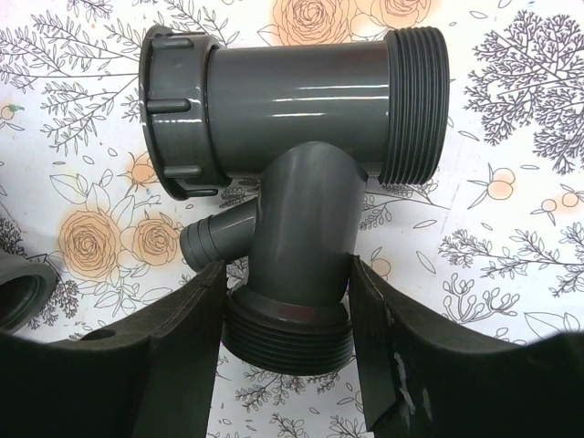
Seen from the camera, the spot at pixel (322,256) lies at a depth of thirteen centimetres.
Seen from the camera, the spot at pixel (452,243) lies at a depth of seventeen centimetres.
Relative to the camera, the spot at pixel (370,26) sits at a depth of seventeen centimetres.
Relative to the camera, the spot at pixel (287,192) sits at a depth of thirteen centimetres.
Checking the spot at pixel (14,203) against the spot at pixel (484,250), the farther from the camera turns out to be the spot at pixel (14,203).
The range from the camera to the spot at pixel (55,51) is nineteen centimetres.
